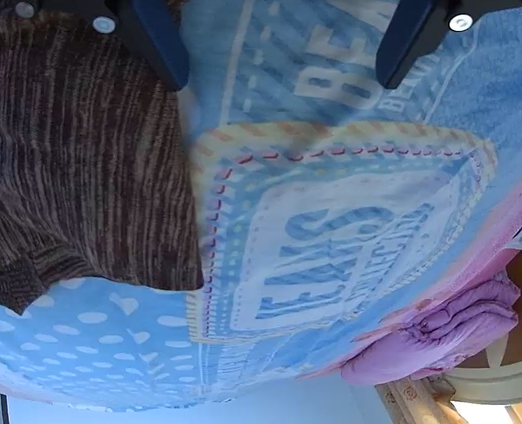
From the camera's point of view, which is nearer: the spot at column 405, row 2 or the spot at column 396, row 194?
The closer one is the spot at column 405, row 2.
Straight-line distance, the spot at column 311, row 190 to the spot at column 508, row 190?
My estimate is 11.2 inches.
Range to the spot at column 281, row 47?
It's 4.2 inches away.
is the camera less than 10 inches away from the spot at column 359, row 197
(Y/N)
Y
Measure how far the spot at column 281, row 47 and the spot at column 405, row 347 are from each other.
I get 31.2 inches.
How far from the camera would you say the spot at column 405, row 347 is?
Somewhere near 26.5 inches.
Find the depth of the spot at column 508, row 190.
Roughly 11.0 inches.
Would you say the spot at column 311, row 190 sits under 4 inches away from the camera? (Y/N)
N
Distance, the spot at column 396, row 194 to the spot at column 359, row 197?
It comes to 1.4 inches.
